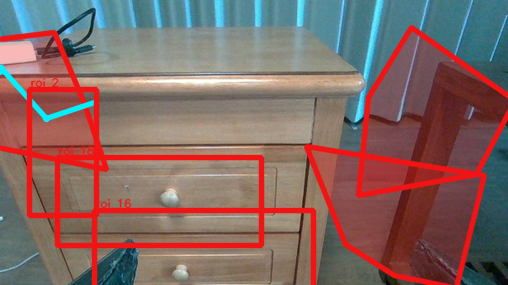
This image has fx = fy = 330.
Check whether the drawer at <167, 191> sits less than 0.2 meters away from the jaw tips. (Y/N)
N.

